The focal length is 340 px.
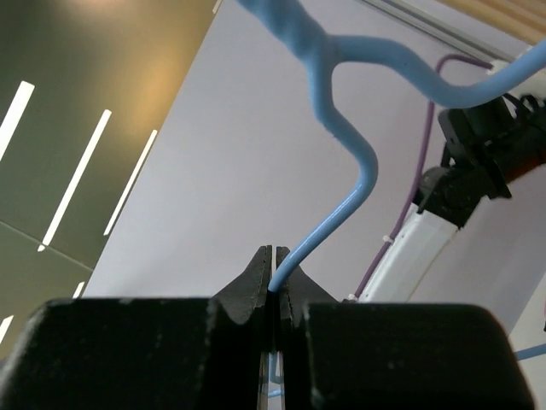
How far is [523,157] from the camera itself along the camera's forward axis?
0.37 metres

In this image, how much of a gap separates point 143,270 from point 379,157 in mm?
649

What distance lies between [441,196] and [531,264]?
60.3cm

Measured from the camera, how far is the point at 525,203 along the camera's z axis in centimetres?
77.6

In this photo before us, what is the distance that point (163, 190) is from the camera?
82.2cm

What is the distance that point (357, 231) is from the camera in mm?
801

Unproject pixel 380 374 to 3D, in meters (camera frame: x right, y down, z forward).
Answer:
(0.009, 0.014, 0.028)

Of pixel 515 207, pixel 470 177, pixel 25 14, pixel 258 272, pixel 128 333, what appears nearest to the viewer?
pixel 128 333

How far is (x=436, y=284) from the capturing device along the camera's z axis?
0.80 metres

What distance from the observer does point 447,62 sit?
2.490ft

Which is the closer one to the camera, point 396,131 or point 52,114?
point 396,131

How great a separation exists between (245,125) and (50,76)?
2.476 feet

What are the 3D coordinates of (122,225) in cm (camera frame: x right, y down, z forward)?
(-37.7, 4.0, 83.4)

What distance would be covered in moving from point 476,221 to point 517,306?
0.777 feet

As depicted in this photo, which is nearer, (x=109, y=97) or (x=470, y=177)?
(x=470, y=177)

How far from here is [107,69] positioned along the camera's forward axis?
41.50 inches

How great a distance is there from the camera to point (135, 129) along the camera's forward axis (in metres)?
1.07

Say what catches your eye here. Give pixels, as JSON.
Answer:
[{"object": "blue hanger", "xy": [367, 173]}]
